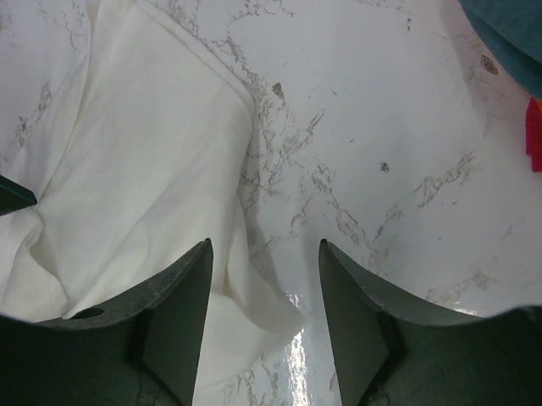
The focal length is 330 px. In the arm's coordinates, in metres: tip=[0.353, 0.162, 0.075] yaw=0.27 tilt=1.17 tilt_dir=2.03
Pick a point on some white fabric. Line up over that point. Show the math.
White fabric: pixel (130, 160)
Spot straight below the gripper: (306, 261)
Gap right in the picture ~ -0.150 m
Gap up in the picture ~ 0.091 m
Picture right, in the arm's axes = (cos(yaw), sin(yaw)) = (cos(0.27), sin(0.27)) = (0.964, 0.267)
Picture up, in the arm's axes = (-sin(yaw), cos(yaw)) = (-0.267, 0.964)
Move = gap right * picture right + gap up * picture up = -0.150 * (0.964, 0.267) + 0.091 * (-0.267, 0.964) = (-0.169, 0.048) m
Target = tip + move = (0.353, 0.162) + (-0.169, 0.048) = (0.184, 0.210) m
Distance to move = sqrt((-0.169)**2 + 0.048**2) = 0.176 m
Lined up before moving (within 0.02 m)? 0.176 >= 0.02, so no
